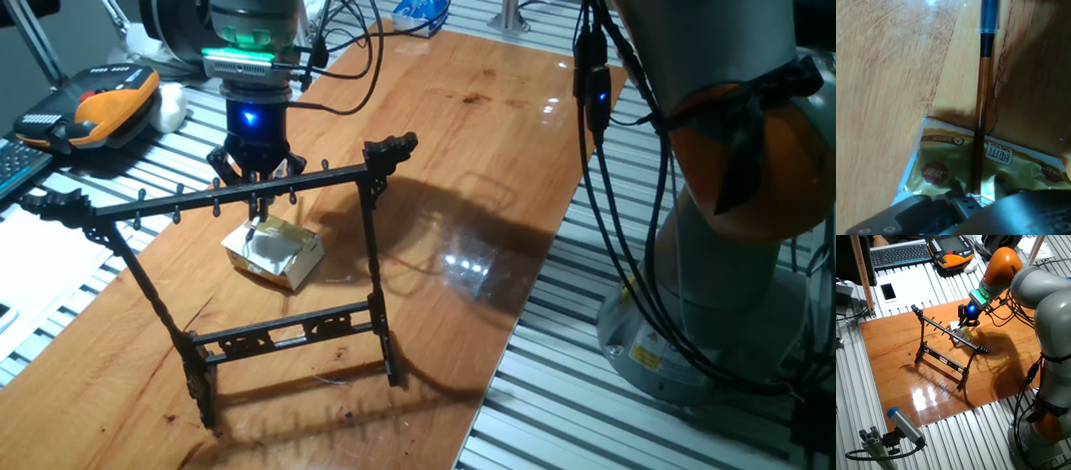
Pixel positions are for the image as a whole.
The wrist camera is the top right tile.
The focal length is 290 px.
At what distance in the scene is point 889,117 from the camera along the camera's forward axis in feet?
0.830

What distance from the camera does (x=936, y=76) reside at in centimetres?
23.7

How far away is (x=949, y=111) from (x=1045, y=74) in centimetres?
8.0

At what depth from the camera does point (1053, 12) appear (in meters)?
0.215

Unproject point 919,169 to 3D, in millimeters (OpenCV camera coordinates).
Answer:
(-24, 37, 209)

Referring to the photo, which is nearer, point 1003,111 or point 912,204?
point 912,204

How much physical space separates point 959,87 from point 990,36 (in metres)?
0.046

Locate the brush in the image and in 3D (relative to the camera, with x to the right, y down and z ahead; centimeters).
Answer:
(982,98), at (2.3, -1.5, 23.6)

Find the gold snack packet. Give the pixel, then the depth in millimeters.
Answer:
[960,159], 210 millimeters

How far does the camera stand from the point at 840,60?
9.24 inches

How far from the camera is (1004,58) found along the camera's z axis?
0.229m

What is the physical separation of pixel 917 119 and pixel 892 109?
22 millimetres

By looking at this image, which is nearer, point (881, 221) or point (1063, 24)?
point (881, 221)

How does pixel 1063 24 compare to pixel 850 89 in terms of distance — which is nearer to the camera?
pixel 1063 24

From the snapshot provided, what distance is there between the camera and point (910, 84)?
0.789ft

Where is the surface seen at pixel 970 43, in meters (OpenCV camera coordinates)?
(0.013, -0.056, 0.226)

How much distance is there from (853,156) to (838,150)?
15mm

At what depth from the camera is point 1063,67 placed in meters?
0.231

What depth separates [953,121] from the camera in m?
0.253
